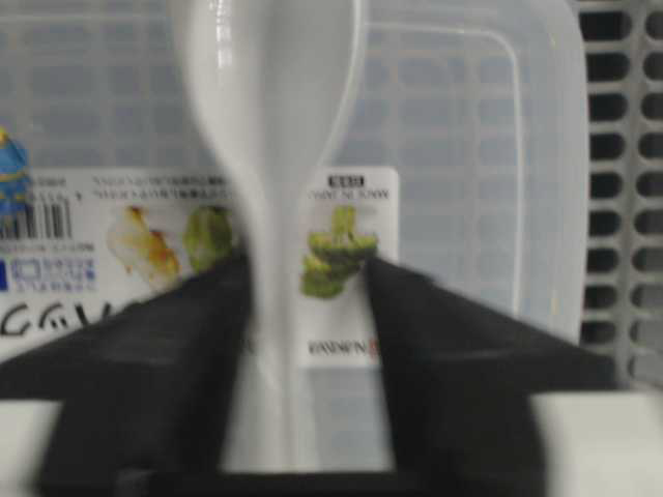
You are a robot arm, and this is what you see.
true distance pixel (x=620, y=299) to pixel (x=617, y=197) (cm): 3.9
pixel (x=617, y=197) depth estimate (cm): 23.8
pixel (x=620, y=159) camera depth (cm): 23.6
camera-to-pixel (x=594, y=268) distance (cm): 24.5
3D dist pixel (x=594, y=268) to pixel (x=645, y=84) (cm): 6.8
